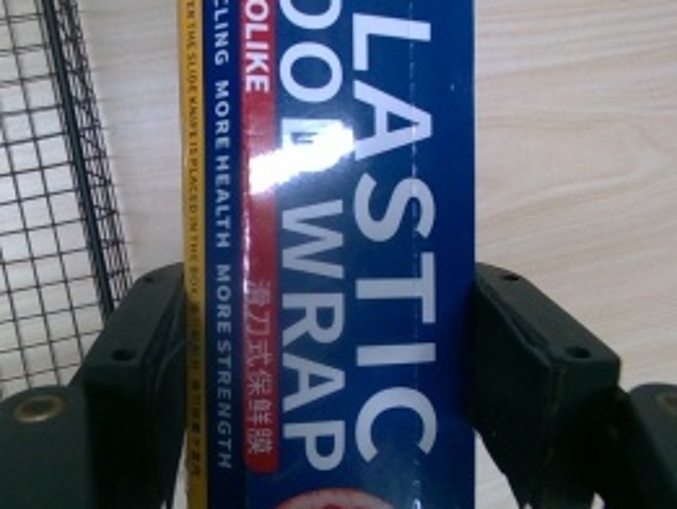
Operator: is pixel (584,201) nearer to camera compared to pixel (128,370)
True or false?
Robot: False.
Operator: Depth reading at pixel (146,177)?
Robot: Approximately 250 millimeters.
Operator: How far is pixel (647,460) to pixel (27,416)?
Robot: approx 69 millimeters
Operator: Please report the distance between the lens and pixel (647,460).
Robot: Its depth is about 63 millimeters.
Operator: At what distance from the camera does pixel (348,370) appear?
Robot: Maybe 85 millimeters.
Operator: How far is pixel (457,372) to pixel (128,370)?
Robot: It comes to 51 millimeters.
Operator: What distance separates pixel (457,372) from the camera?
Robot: I'd say 91 millimeters.
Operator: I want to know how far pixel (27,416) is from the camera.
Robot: 61 millimeters from the camera.
